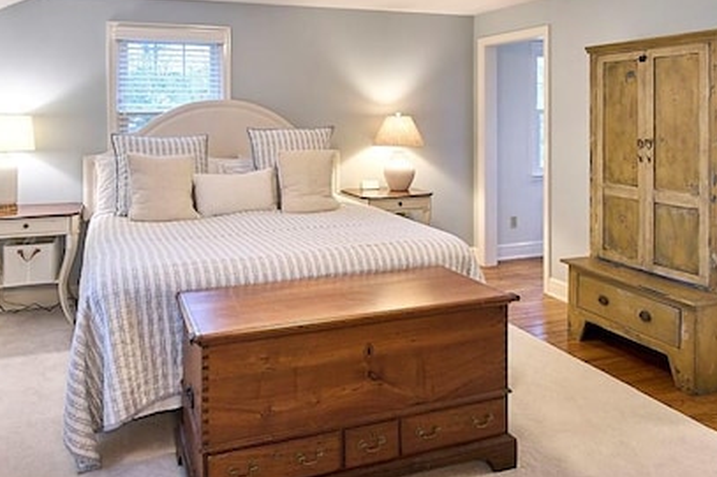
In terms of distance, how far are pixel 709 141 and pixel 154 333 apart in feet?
9.29

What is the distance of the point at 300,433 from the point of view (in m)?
2.13

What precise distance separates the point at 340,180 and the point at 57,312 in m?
2.44

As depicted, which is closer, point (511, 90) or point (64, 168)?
point (64, 168)

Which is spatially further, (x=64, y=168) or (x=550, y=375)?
(x=64, y=168)

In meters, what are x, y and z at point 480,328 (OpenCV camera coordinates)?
(0.45, 0.33, 2.39)

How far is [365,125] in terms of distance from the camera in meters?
5.31

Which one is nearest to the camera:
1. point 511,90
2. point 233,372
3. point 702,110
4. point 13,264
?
point 233,372

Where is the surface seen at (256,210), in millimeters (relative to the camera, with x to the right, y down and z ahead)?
(-653, -182, 3897)

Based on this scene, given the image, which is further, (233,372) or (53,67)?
(53,67)

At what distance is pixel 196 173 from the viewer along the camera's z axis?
3983mm

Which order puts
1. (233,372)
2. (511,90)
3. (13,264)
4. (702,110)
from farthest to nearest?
(511,90) > (13,264) > (702,110) > (233,372)

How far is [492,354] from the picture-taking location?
2.41m

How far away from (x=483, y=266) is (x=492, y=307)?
11.8ft

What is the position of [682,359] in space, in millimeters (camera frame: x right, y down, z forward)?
(1614, 600, 3269)

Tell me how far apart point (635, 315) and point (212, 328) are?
254cm

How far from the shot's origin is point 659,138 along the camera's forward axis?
3481 mm

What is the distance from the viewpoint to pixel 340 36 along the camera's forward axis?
509cm

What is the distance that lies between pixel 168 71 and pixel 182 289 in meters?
2.68

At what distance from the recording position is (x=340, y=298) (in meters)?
2.35

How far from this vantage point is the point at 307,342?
2.11 m

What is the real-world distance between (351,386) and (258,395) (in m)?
0.33

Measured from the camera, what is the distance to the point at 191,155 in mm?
3988
